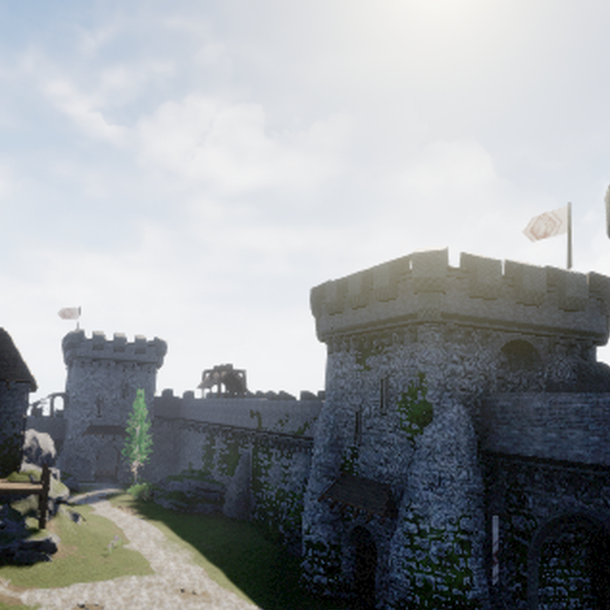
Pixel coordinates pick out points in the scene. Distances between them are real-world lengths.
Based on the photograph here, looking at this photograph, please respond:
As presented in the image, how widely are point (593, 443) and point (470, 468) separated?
5311 millimetres

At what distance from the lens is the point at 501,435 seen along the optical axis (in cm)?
2806

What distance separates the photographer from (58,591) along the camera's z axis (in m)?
27.4

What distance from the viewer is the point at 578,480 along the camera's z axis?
25.0 metres

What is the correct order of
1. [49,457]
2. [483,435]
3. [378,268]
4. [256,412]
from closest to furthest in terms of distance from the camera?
[483,435] < [378,268] < [49,457] < [256,412]

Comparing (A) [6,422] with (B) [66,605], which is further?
(A) [6,422]

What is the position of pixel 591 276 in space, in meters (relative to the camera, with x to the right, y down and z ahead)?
(13.93, -1.37, 33.14)

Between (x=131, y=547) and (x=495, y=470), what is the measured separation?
22.7 meters

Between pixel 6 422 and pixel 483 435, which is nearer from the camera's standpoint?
pixel 483 435

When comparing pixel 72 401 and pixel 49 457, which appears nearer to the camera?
pixel 49 457

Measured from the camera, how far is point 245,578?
34.0 meters

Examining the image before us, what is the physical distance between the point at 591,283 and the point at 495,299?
258 inches

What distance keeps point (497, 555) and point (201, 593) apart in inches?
545

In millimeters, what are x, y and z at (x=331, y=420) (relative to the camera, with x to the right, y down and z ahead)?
(1281, 6604, 35350)

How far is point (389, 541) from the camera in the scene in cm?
2945

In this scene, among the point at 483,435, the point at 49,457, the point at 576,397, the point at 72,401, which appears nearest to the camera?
the point at 576,397

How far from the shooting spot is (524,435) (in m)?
26.9

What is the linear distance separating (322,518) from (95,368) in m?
44.6

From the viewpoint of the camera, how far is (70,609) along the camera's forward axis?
83.2 feet

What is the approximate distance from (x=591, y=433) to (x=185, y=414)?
55.5m

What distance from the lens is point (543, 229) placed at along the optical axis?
3578cm

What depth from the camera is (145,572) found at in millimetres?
32300

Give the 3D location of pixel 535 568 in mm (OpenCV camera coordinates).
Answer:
(8997, 10617, 26119)
